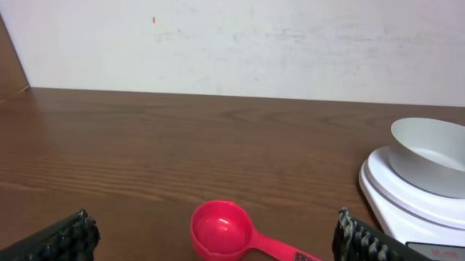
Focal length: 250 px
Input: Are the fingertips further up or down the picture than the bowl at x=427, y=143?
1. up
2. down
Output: 2. down
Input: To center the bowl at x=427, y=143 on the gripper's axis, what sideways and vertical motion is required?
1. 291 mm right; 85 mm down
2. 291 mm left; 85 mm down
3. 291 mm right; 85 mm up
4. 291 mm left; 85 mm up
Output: 1. 291 mm right; 85 mm down
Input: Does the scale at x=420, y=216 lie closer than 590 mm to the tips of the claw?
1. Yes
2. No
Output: 1. Yes
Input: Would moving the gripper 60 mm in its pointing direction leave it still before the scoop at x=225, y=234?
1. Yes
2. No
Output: 1. Yes
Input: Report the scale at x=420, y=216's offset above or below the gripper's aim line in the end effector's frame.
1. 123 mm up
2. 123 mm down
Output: 2. 123 mm down
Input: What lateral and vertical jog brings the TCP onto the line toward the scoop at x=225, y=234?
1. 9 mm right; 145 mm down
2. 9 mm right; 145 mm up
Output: 1. 9 mm right; 145 mm down
